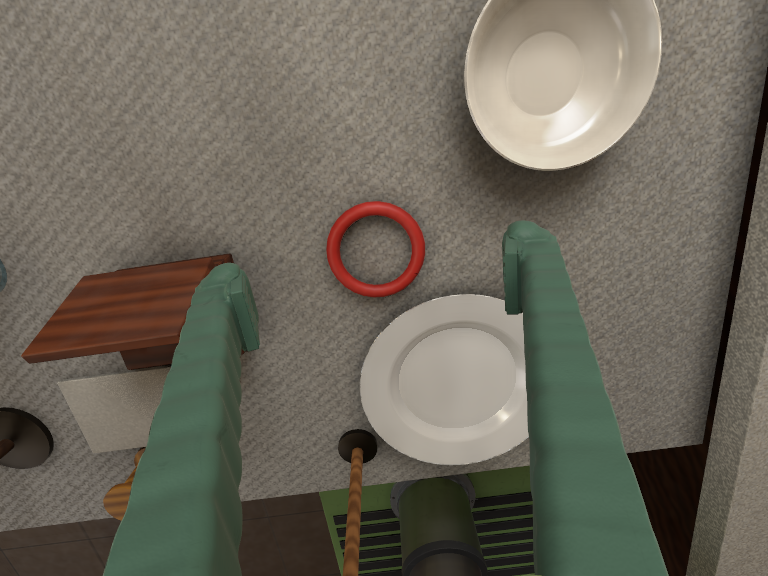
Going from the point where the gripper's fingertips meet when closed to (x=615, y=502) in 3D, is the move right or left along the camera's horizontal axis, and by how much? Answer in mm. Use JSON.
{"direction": "right", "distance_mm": 43}

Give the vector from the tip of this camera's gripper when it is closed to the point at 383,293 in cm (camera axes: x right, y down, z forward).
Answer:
(0.4, 1.4, 25.2)

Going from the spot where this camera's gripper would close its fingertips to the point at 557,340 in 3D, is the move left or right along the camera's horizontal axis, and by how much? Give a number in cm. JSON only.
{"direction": "right", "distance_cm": 5.5}

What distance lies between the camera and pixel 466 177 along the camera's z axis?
45.4cm

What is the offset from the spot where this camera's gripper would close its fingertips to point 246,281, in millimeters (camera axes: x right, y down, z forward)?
(-71, 4, -12)

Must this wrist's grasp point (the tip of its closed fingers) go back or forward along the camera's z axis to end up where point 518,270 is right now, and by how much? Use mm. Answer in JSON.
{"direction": "back", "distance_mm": 44}

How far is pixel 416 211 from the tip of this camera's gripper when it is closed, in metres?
0.25

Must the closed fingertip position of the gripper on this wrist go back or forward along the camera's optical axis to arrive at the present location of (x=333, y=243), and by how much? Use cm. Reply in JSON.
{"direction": "forward", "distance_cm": 22.9}

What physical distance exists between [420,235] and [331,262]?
0.11 metres

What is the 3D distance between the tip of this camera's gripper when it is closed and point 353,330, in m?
0.29

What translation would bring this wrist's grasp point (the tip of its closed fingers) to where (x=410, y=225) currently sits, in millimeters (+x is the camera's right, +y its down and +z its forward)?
(34, -63, 223)

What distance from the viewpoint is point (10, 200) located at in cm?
45.4

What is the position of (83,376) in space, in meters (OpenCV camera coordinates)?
(-0.397, 0.117, 0.536)

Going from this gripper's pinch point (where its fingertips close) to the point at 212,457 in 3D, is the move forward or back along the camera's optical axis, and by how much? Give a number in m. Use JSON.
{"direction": "back", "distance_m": 0.138}

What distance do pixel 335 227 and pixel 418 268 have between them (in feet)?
0.35

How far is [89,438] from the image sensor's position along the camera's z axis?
56.2cm

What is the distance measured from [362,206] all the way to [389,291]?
10.5 centimetres

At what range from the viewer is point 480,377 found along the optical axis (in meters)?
0.54

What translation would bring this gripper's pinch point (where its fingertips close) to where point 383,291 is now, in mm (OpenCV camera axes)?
(4, 11, 251)

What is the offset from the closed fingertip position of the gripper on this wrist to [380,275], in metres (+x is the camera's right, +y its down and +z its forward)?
(0.000, -0.008, 0.260)
